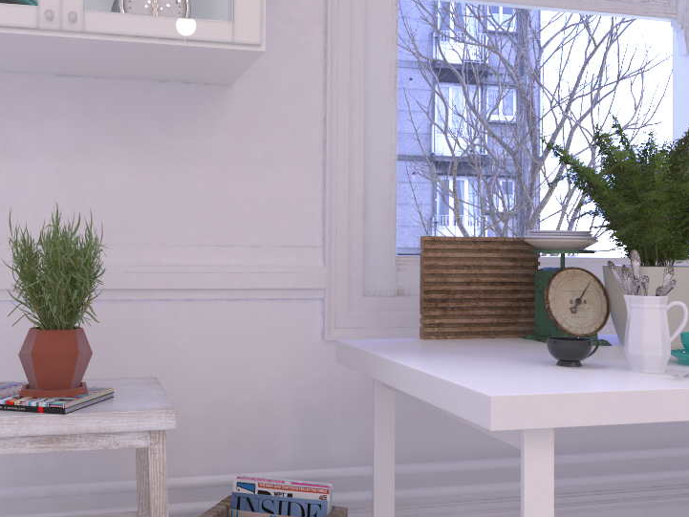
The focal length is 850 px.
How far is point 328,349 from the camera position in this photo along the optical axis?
2.21 m

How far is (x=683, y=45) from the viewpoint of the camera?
8.87 ft

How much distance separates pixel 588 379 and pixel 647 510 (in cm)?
131

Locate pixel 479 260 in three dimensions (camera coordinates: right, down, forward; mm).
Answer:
(313, 4, 1996)

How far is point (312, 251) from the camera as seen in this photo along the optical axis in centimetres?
218

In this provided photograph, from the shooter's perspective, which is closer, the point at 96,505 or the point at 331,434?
the point at 96,505

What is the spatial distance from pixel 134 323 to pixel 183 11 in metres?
0.78

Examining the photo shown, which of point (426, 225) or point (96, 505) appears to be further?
point (426, 225)

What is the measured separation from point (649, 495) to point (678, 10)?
148cm

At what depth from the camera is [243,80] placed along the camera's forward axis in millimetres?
2125

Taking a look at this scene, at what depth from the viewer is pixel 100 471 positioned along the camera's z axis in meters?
2.03

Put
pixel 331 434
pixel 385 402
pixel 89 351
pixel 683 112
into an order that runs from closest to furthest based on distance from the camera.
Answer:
pixel 89 351
pixel 385 402
pixel 331 434
pixel 683 112

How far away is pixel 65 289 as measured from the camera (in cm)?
151

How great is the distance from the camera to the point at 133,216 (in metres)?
2.05

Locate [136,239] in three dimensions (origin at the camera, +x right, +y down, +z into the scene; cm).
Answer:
(-51, -5, 205)

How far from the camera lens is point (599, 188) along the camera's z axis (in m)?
1.84

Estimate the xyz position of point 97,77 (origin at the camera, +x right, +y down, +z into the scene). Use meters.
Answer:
(-0.60, -0.44, 2.02)

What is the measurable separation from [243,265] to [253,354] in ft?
0.74

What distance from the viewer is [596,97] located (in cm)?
407

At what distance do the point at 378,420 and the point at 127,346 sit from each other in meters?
0.64

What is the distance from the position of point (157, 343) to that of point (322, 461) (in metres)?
0.53

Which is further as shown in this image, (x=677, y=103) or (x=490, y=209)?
(x=490, y=209)

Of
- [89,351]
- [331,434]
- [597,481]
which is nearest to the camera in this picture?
[89,351]
